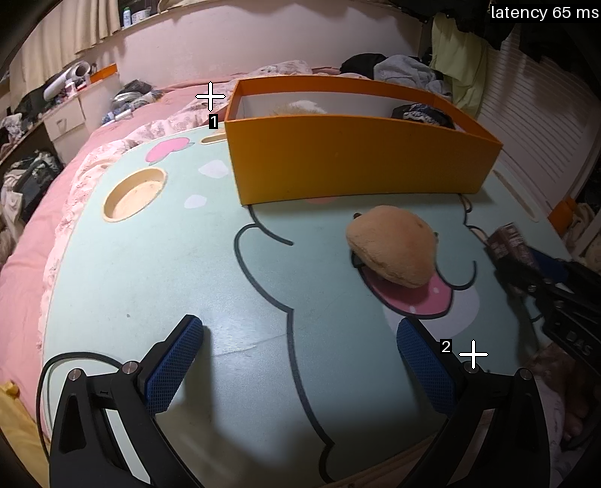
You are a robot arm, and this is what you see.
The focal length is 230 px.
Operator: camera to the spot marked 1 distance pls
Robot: Roughly 650 millimeters.
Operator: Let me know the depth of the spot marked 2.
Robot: Roughly 101 millimeters.
